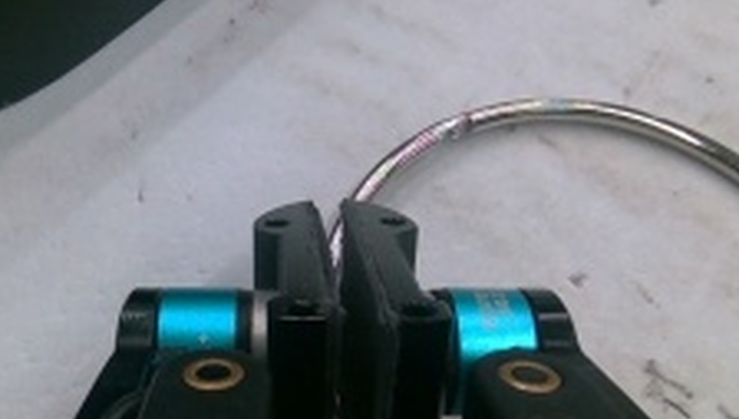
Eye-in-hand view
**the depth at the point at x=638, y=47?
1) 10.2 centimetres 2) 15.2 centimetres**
2)

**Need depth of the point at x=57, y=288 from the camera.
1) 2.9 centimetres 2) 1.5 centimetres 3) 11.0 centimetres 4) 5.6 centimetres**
3)

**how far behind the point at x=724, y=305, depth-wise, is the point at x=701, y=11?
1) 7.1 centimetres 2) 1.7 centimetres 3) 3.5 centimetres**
3)

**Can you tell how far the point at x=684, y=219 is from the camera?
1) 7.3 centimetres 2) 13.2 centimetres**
2)

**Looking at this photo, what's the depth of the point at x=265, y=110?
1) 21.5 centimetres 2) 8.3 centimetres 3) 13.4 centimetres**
3)

